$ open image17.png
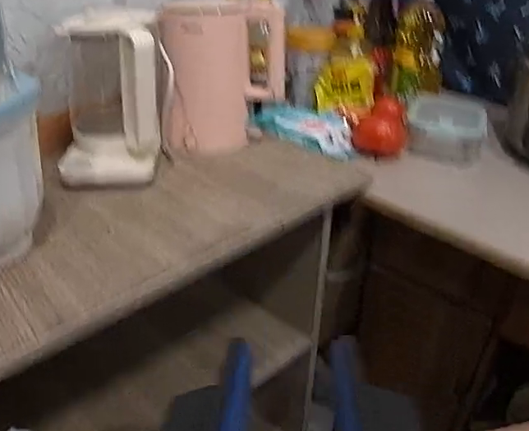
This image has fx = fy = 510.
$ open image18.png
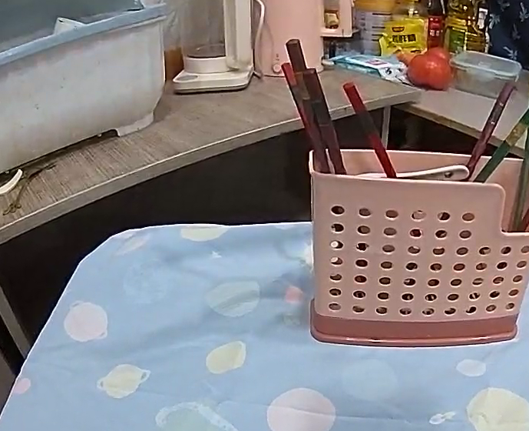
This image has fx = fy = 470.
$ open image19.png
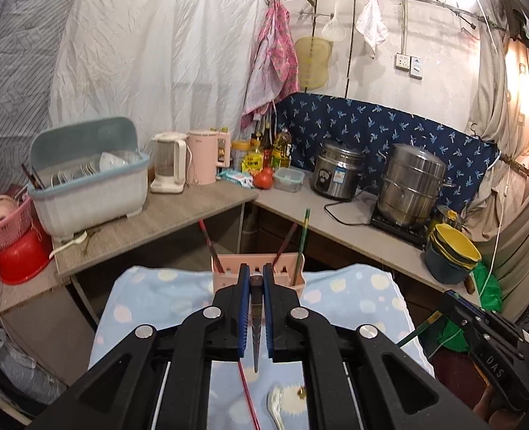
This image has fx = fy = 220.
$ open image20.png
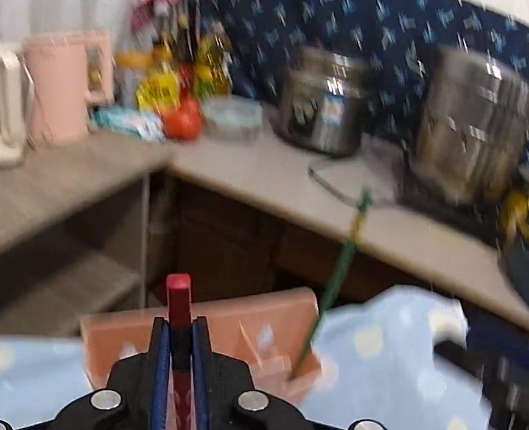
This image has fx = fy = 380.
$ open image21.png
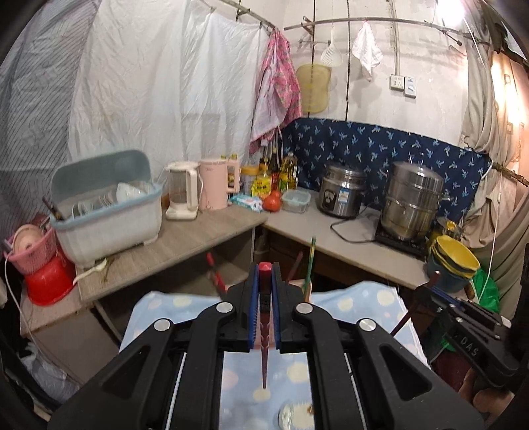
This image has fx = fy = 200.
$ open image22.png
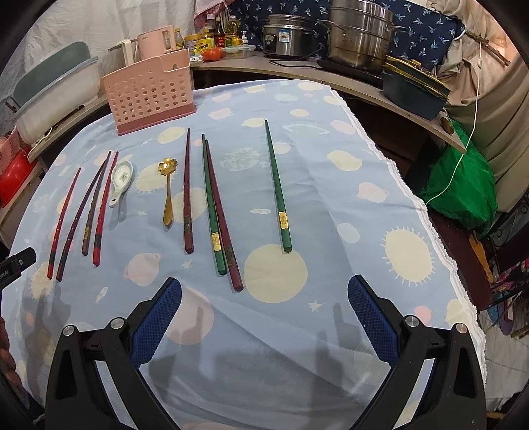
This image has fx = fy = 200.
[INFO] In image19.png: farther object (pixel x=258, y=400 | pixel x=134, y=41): pixel x=134, y=41
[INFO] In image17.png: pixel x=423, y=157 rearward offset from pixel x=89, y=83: 12.1 cm
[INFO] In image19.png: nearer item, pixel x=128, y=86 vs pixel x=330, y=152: pixel x=128, y=86
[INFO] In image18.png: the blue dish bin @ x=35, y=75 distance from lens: 54.7 cm
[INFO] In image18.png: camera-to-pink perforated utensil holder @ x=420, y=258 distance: 33.9 cm
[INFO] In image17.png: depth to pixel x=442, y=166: 84.1 cm
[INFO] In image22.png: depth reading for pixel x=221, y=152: 27.2 cm
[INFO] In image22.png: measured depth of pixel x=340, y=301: 14.6 cm
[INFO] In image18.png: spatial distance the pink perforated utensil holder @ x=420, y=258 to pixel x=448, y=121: 55.1 cm
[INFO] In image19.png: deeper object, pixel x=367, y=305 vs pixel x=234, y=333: pixel x=367, y=305
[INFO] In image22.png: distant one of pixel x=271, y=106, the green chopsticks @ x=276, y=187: pixel x=271, y=106
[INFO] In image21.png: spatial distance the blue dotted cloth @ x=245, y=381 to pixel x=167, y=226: 64.2 cm
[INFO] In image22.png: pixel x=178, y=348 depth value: 12.5 cm
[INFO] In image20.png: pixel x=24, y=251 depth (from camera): 84.2 cm
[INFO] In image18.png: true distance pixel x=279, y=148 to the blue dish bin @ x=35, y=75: 73.9 cm
